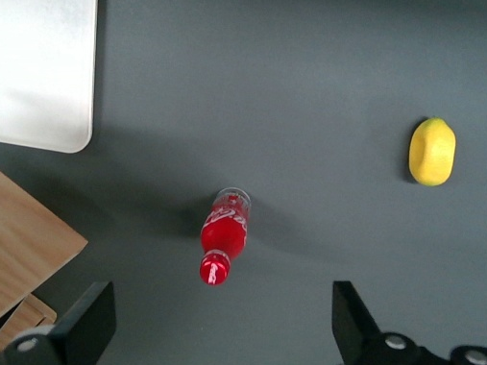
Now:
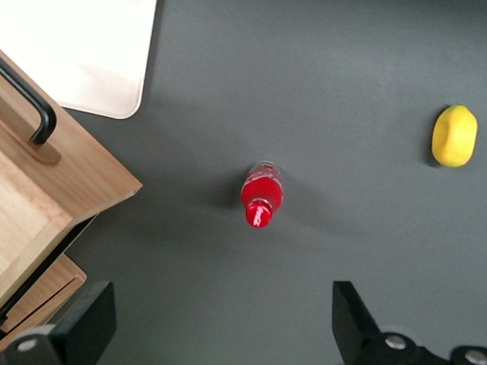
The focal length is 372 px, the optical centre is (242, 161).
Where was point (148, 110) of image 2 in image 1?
[101, 141]
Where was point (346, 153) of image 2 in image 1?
[317, 174]
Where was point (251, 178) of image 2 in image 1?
[210, 218]
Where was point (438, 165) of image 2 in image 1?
[416, 183]
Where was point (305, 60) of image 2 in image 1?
[267, 78]
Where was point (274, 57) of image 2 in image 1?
[232, 75]
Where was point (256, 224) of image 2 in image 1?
[212, 281]
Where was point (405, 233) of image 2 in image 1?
[385, 253]
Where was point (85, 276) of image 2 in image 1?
[54, 314]
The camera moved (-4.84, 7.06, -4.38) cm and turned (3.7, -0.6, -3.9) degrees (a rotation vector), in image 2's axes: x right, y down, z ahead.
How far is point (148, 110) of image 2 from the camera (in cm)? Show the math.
In image 1: (101, 141)
Lens distortion: small
Without the rotation = (101, 141) rotated by (-3.7, 0.6, 3.9) degrees = (107, 156)
Disparity in y = 156 - 110 = 46 px
Pixels from centre = 156 - 161 = -5 px
Depth = (focal length * move down - pixels from centre * move ahead) / disparity = (372 * 7.06 - (-5) * (-4.38)) / 46 = (2626.32 - 21.9) / 46 = 2604.42 / 46 = 56.6 cm
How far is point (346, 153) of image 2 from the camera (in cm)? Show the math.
In image 1: (317, 174)
Lens distortion: small
Without the rotation = (317, 174) rotated by (-3.7, 0.6, 3.9) degrees = (320, 203)
Disparity in y = 203 - 153 = 50 px
Pixels from centre = 203 - 161 = 42 px
Depth = (focal length * move down - pixels from centre * move ahead) / disparity = (372 * 7.06 - 42 * (-4.38)) / 50 = (2626.32 - (-183.96)) / 50 = 2810.28 / 50 = 56.2 cm
